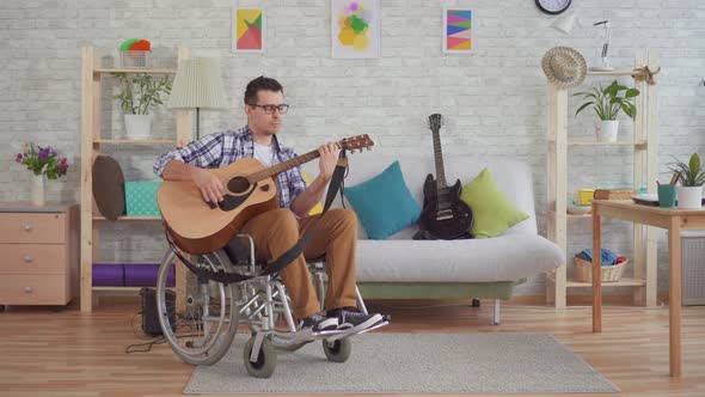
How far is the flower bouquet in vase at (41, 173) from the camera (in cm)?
483.2
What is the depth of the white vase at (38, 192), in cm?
483.6
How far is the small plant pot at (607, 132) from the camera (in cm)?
489.8
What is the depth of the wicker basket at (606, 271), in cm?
492.6
